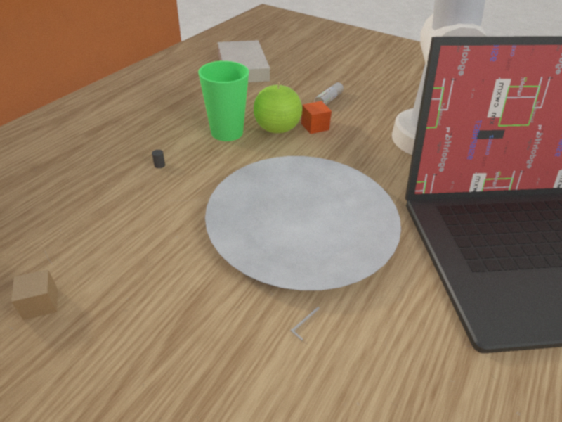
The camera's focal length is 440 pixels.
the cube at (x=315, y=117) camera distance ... 698mm
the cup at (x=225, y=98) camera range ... 632mm
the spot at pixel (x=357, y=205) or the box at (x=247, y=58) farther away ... The box at (x=247, y=58)
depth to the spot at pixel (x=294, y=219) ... 559mm
